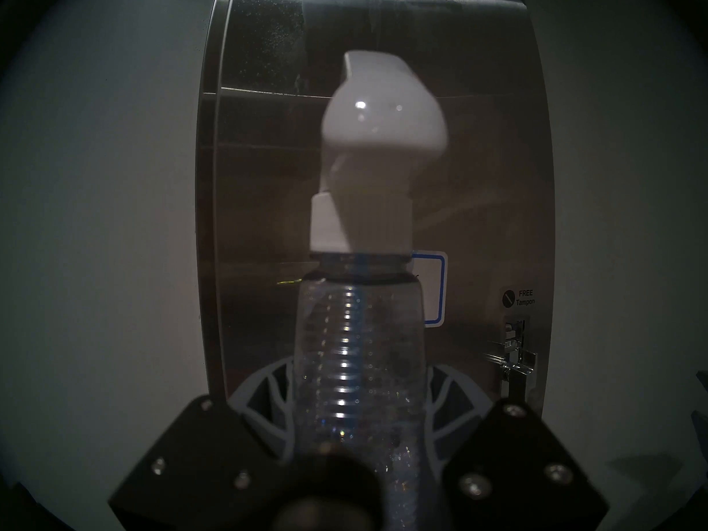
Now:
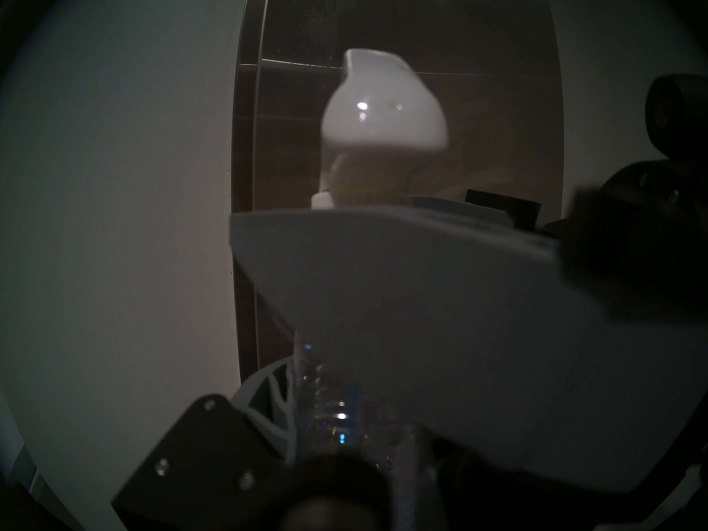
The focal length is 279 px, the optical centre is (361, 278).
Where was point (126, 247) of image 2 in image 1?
[86, 292]
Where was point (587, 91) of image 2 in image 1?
[571, 102]
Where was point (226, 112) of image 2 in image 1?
[189, 141]
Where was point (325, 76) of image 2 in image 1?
[293, 97]
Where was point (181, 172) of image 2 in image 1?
[141, 208]
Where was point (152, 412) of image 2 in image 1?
[125, 468]
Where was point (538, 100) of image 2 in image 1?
[524, 114]
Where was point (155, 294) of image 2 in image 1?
[118, 343]
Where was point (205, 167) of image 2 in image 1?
[167, 201]
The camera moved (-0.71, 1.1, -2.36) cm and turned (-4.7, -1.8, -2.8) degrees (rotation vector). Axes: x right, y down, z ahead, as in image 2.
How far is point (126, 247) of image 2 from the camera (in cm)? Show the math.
In image 1: (86, 292)
Lens distortion: too large to triangulate
Depth by eye ≈ 20.1 cm
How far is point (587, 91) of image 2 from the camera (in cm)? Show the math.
In image 1: (571, 102)
Lens distortion: too large to triangulate
Depth by eye ≈ 34.7 cm
